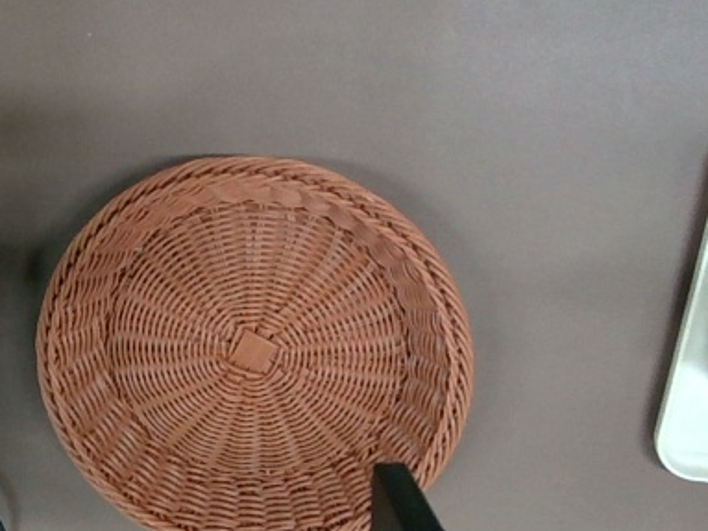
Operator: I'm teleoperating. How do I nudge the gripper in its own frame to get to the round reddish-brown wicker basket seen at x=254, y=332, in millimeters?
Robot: right by 12, down by 74, forward by 343
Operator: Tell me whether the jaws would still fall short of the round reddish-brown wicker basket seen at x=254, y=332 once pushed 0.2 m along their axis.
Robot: yes
